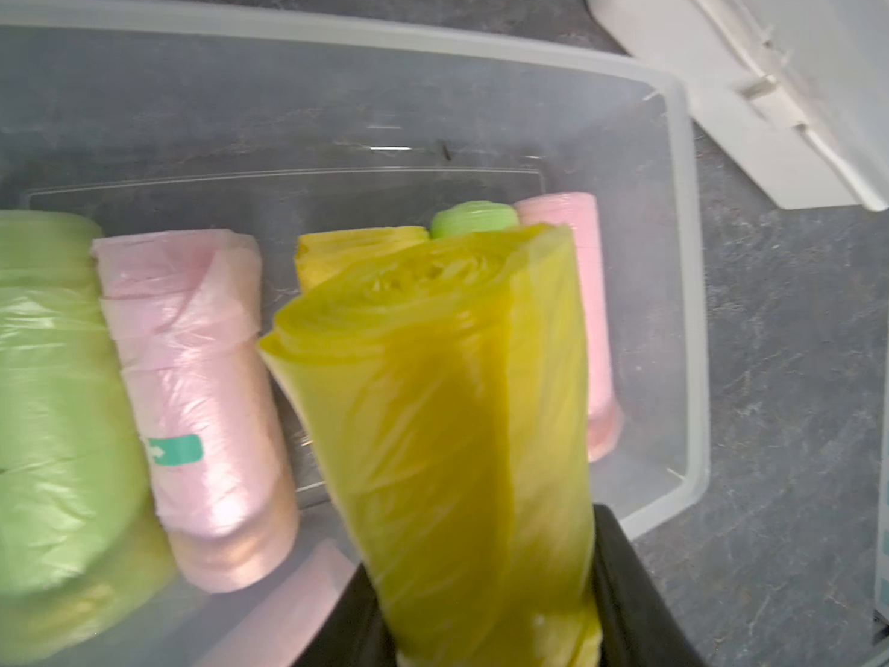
hey which is further back, the yellow roll at (328, 250) or the pink roll at (179, 280) the yellow roll
Before I go further, how long is the pink roll at (179, 280)? approx. 13 centimetres
In the actual world, the pink roll at (179, 280) is how far from the teal sticker at (172, 452)? approx. 6 centimetres
